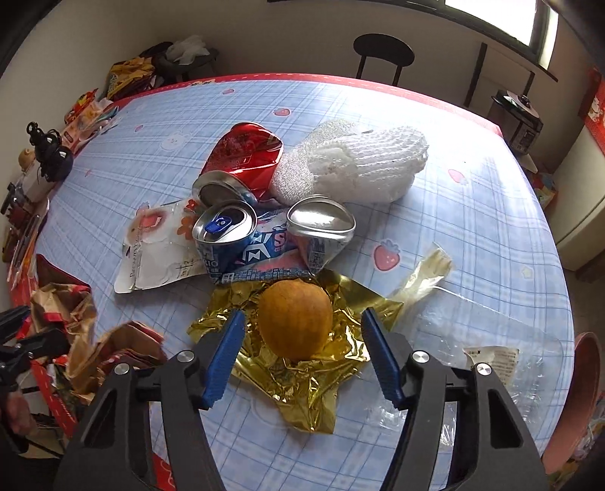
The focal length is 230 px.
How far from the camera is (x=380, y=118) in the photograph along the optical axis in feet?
0.959

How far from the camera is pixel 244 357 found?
15.7cm

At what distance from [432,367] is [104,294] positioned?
0.319 metres

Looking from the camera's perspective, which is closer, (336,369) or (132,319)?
(336,369)

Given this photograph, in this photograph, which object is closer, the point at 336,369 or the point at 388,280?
the point at 336,369

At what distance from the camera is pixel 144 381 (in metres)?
0.062

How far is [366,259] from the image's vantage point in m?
0.198

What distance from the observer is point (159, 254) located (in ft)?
0.683

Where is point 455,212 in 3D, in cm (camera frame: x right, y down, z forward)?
(16.8, -4.2, 21.1)

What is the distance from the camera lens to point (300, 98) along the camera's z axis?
33.7 centimetres

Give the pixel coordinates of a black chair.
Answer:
(382,52)

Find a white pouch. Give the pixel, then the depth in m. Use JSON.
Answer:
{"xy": [155, 249], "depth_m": 0.212}

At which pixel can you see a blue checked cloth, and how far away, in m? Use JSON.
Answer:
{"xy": [453, 211], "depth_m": 0.212}

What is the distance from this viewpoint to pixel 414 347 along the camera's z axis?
160 mm

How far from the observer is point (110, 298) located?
0.664ft

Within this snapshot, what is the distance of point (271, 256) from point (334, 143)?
0.342 feet

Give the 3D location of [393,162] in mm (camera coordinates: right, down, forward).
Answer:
(75, -73, 170)

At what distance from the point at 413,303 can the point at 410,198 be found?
119 mm

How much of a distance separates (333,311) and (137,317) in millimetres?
196

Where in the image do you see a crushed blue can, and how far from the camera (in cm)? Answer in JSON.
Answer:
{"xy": [226, 233], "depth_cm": 17.2}

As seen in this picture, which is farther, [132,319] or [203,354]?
[132,319]

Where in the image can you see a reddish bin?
(582, 397)

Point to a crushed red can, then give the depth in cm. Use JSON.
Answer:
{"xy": [242, 158], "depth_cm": 22.3}
